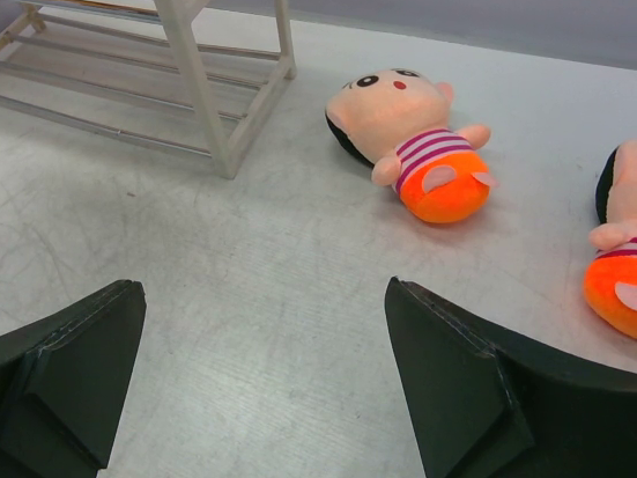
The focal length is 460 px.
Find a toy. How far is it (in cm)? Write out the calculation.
Pixel: (389, 117)
Edge pixels: (362, 78), (479, 208)
Apparent size = √((479 - 362)² + (208 - 78)²) = 175 px
Physical size ≈ 16.1 cm
Depth = focal length × physical size / apparent size = 460 × 16.1 / 175 = 42.3 cm
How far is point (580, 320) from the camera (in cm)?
36.7
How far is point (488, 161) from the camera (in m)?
0.467
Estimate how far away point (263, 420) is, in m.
0.359
